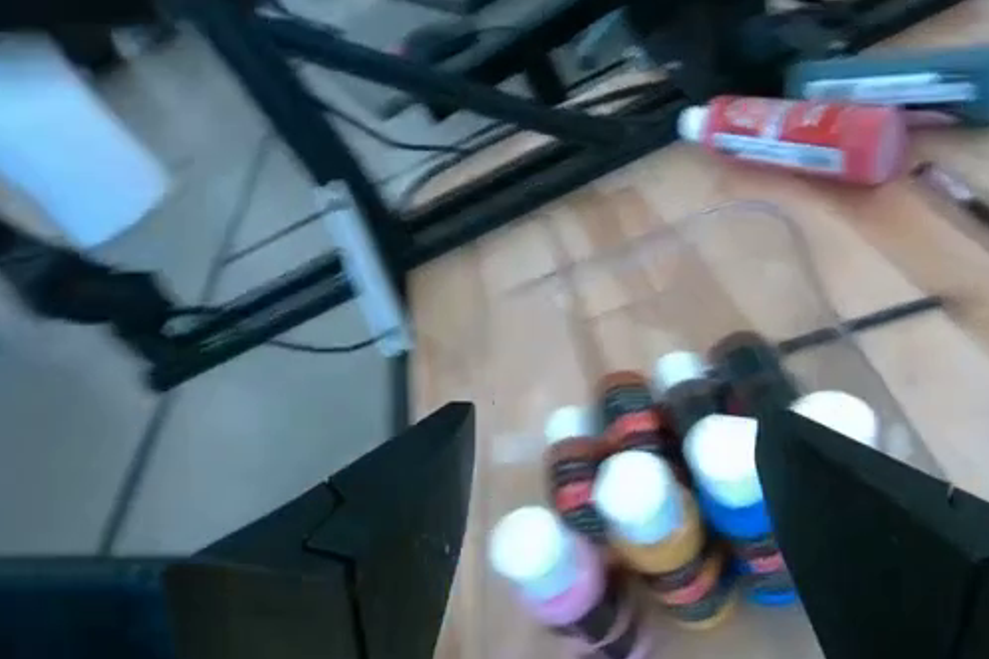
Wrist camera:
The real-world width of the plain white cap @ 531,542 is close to 33 mm.
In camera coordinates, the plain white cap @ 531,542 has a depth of 225 mm.
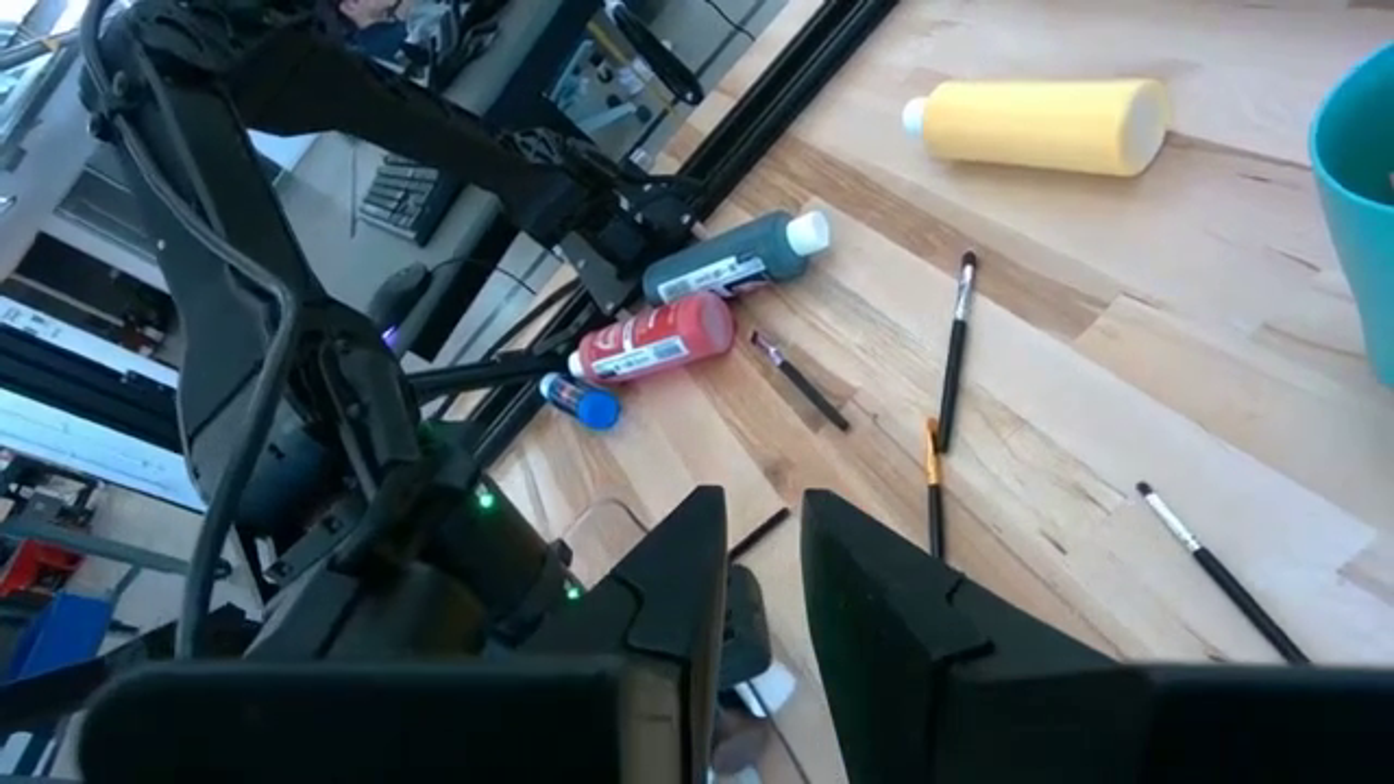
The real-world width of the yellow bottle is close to 47 mm.
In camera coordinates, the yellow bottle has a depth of 388 mm.
